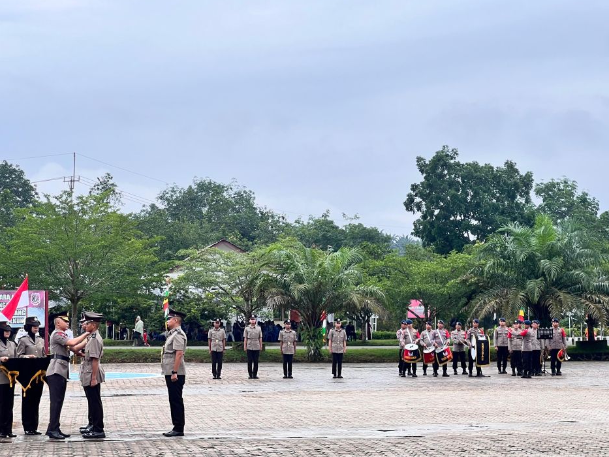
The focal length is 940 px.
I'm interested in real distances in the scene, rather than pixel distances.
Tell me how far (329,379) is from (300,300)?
31.0ft

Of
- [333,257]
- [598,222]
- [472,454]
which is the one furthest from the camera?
[598,222]

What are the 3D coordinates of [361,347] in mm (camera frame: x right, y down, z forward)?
(2669, 5533, 43589)

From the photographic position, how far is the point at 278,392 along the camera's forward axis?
22.1 m

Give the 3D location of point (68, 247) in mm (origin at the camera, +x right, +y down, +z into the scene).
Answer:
(-9965, 812, 39737)

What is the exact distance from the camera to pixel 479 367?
28.1m

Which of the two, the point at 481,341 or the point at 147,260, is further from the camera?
the point at 147,260

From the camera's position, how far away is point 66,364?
1360cm

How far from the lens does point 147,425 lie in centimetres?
1475

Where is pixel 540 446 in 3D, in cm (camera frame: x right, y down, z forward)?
(297, 274, 1179)

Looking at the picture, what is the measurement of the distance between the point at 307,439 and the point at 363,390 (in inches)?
404

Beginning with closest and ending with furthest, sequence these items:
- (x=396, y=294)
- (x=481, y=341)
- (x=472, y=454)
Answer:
(x=472, y=454) → (x=481, y=341) → (x=396, y=294)

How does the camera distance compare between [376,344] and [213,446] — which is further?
[376,344]

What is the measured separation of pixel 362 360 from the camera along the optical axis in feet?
121

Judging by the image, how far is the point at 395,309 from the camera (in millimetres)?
43778

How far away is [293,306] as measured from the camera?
3634 cm

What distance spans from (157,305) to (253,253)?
6.06m

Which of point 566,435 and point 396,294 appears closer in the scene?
point 566,435

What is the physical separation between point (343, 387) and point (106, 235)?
2043 cm

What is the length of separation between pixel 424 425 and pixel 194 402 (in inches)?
248

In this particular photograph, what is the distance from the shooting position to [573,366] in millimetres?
34332

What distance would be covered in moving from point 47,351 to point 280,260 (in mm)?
9904

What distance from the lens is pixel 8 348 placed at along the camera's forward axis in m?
13.6
